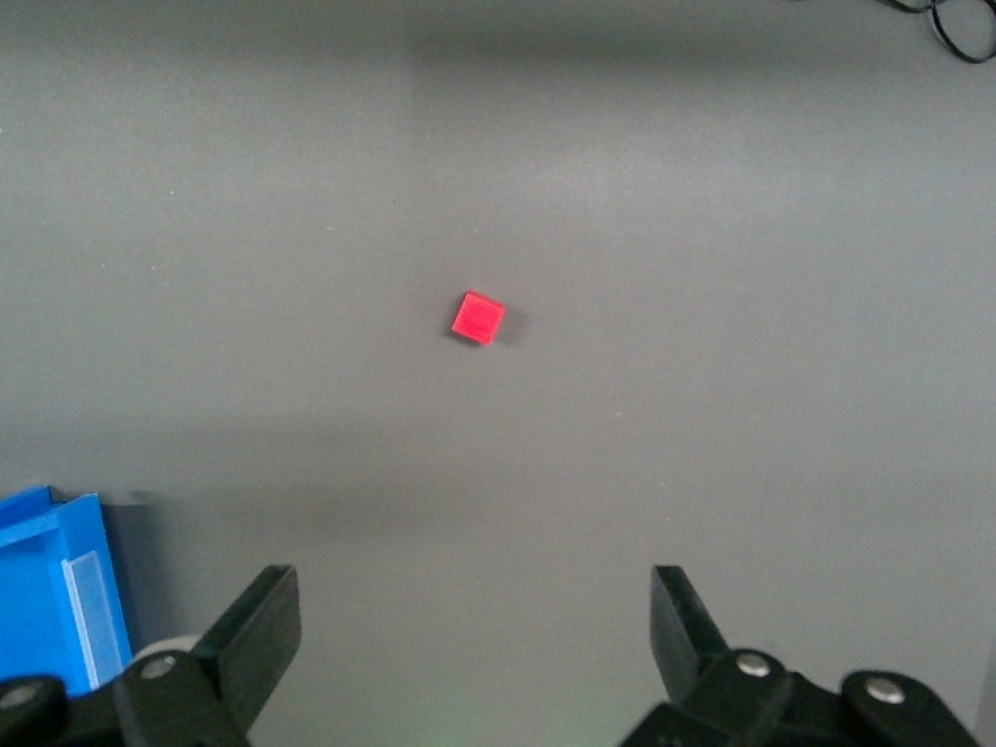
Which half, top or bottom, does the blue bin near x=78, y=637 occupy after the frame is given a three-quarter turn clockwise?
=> bottom
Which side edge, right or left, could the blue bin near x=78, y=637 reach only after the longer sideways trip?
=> right
